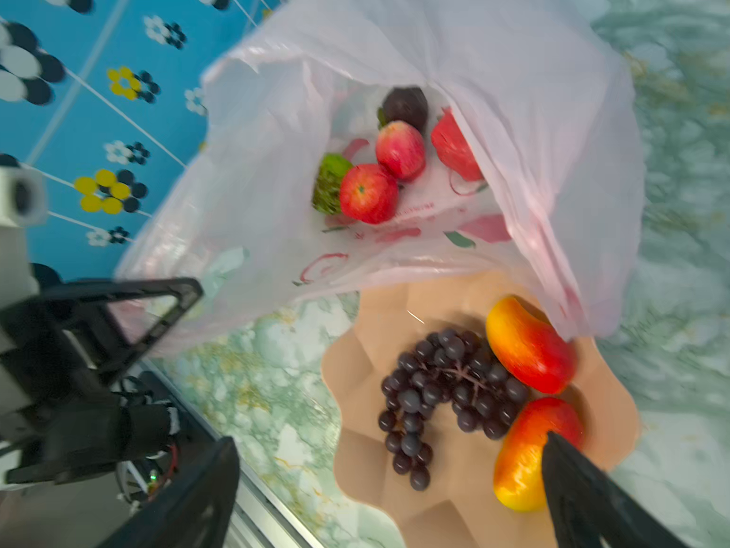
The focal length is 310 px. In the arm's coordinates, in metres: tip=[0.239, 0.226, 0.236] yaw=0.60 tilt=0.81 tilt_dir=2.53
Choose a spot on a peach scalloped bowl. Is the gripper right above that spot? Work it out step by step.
Peach scalloped bowl: pixel (453, 520)
Spot straight below the gripper: (463, 396)
Gap right in the image ≈ -0.015 m
Gap up in the image ≈ -0.091 m
Image right, in the arm's axes = (cos(yaw), sin(yaw)) = (cos(0.60), sin(0.60)) = (0.825, 0.565)
Image up, in the arm's axes = (-sin(yaw), cos(yaw)) = (-0.565, 0.825)
Move = gap right · image right + gap up · image up = -0.015 · (0.825, 0.565) + (-0.091) · (-0.565, 0.825) = (0.039, -0.084) m
Target = tip + move = (0.239, 0.226) + (0.039, -0.084) = (0.278, 0.142) m
Length of the move = √(0.039² + (-0.084)²) = 0.093 m
Lined up (within 0.02 m)? 0.093 ≥ 0.02, so no
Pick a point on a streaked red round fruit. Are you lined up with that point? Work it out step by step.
Streaked red round fruit: pixel (399, 144)
Spot straight below the gripper: (463, 396)
Gap right in the image ≈ -0.055 m
Gap up in the image ≈ 0.254 m
Image right, in the arm's axes = (cos(yaw), sin(yaw)) = (cos(0.60), sin(0.60)) = (0.825, 0.565)
Image up, in the arm's axes = (-sin(yaw), cos(yaw)) = (-0.565, 0.825)
Move = gap right · image right + gap up · image up = -0.055 · (0.825, 0.565) + 0.254 · (-0.565, 0.825) = (-0.189, 0.178) m
Target = tip + move = (0.239, 0.226) + (-0.189, 0.178) = (0.050, 0.404) m
Length of the move = √((-0.189)² + 0.178²) = 0.260 m
Lined up (within 0.02 m)? 0.260 ≥ 0.02, so no
